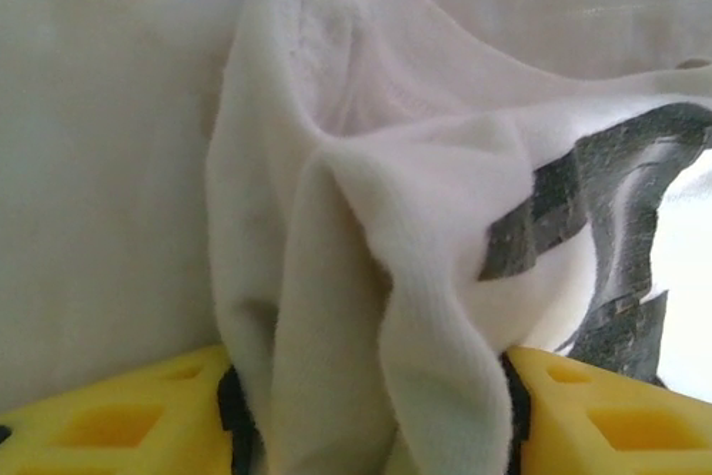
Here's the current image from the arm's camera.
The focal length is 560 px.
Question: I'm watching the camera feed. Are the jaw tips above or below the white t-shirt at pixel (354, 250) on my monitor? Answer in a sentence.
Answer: The jaw tips appear below the white t-shirt at pixel (354, 250) in the picture.

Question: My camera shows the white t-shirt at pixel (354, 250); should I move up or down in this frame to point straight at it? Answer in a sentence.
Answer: That's a move up.

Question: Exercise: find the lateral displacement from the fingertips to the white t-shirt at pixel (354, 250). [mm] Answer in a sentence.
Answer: I'd say 3 mm to the left.

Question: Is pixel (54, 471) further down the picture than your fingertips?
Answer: Yes.

